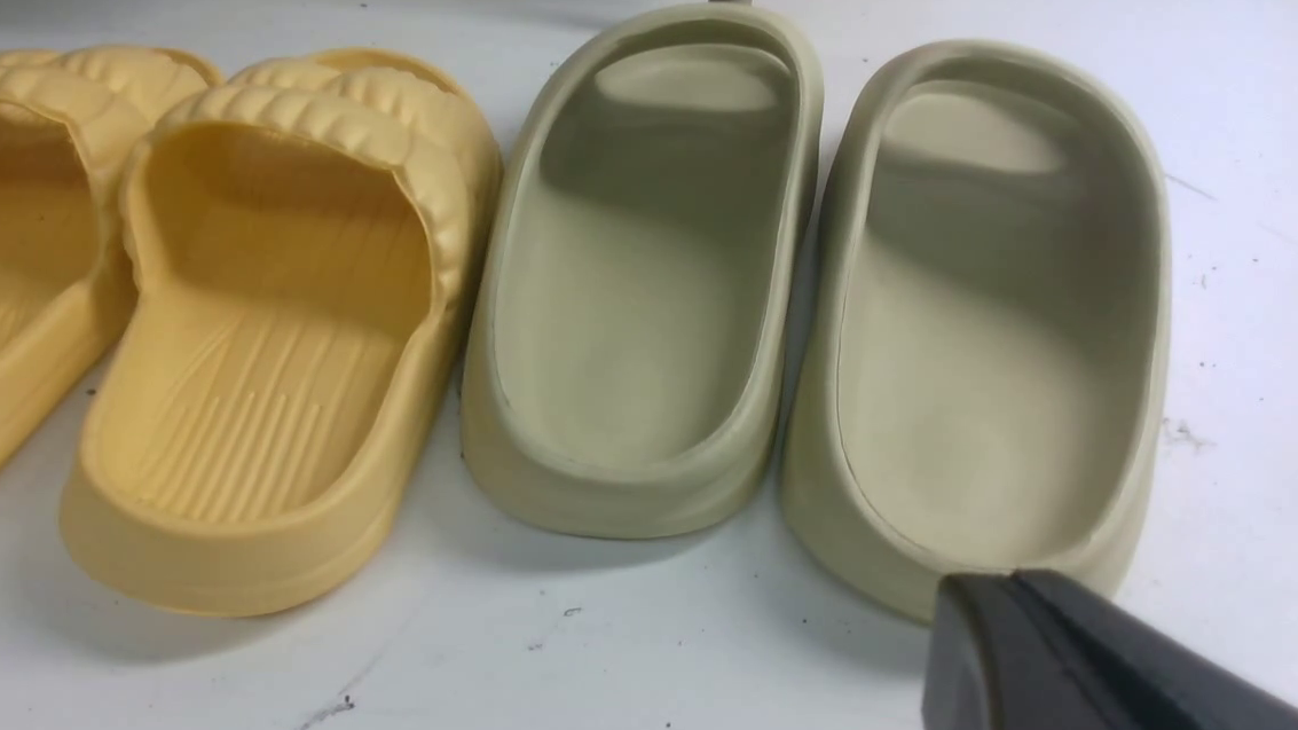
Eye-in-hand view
Could you tell me whether the yellow slides would fit into a gap 4.1 cm wide?
=> No.
What depth would a depth sensor at the camera report for the outer beige slide? Give it in centimetres.
=> 30.4 cm.
